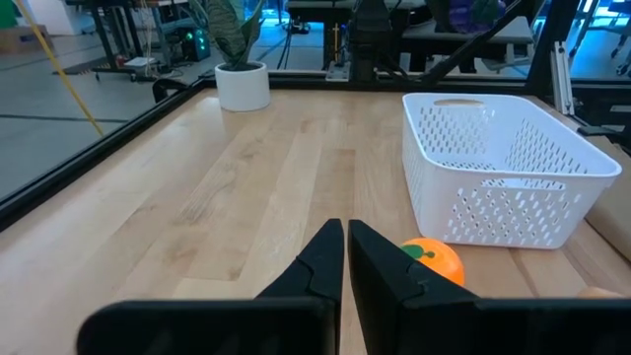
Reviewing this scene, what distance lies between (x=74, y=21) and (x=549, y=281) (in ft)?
19.52

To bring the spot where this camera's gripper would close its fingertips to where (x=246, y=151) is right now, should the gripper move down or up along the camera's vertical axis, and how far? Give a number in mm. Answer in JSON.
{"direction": "up", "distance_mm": 61}

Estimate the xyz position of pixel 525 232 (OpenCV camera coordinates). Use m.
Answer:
(0.180, 0.045, 0.276)

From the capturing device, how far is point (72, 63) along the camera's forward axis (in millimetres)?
3748

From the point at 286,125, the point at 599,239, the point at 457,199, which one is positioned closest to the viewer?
the point at 457,199

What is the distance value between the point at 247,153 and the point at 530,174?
34.2 cm

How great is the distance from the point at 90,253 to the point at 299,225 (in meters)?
0.20

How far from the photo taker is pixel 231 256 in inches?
11.35

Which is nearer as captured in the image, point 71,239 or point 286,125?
point 71,239

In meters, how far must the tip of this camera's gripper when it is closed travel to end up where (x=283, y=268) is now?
0.18

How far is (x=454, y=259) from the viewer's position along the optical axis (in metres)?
0.23

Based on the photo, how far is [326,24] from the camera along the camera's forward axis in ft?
3.74

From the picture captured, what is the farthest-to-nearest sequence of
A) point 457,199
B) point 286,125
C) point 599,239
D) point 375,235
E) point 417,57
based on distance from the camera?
point 417,57
point 286,125
point 599,239
point 457,199
point 375,235

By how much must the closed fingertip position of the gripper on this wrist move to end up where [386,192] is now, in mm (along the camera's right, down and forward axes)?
(70, -5, 263)

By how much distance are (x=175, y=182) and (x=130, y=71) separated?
12.844ft

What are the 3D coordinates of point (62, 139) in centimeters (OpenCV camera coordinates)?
(-192.1, -30.7, 237.4)

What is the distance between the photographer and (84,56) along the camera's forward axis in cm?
397.4

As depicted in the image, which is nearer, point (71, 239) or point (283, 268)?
point (283, 268)

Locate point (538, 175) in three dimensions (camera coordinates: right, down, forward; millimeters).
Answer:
(169, -4, 242)

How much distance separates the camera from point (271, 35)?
405.8 cm

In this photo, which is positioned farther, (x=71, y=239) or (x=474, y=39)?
(x=474, y=39)

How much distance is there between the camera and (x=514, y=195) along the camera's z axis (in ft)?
0.83

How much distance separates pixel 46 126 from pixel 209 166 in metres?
3.01

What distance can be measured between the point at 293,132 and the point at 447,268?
353 mm

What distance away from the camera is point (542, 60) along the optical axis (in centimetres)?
62.6

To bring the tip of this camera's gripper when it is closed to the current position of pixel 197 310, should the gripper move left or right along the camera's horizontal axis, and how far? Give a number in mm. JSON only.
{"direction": "left", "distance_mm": 23}

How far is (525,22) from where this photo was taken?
87.8 centimetres
